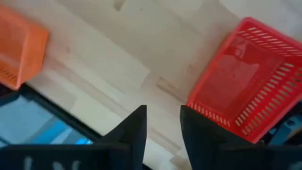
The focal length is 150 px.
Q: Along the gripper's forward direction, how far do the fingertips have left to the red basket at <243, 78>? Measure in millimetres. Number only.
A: 138
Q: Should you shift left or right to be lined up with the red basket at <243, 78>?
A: right
